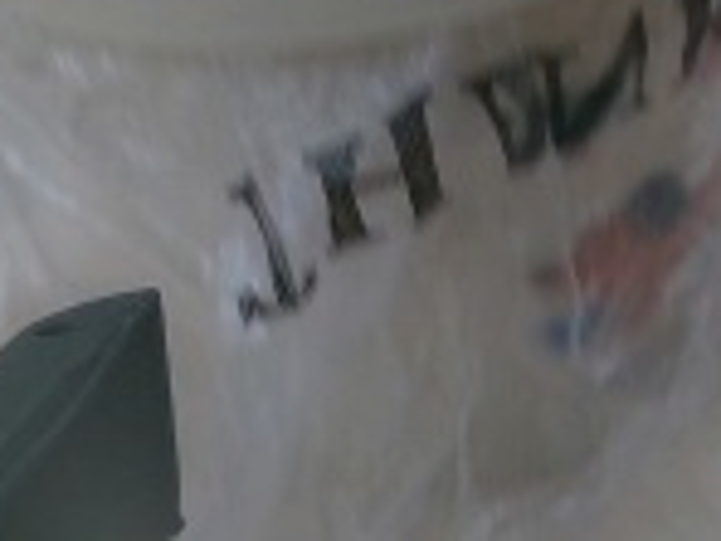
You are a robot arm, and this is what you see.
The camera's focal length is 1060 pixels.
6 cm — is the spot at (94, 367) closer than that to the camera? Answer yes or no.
No.

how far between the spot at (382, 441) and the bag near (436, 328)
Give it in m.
About 0.020 m, straight-line.

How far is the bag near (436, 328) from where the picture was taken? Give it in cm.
It's roughly 14.2 cm from the lens.

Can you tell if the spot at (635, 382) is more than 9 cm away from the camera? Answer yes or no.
Yes.

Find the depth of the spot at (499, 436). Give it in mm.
Looks like 201 mm.

